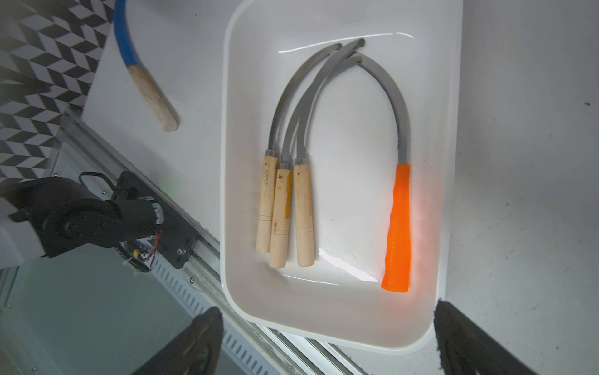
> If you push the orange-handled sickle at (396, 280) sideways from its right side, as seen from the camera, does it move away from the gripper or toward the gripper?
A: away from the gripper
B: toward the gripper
B
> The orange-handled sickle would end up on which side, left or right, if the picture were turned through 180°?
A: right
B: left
B
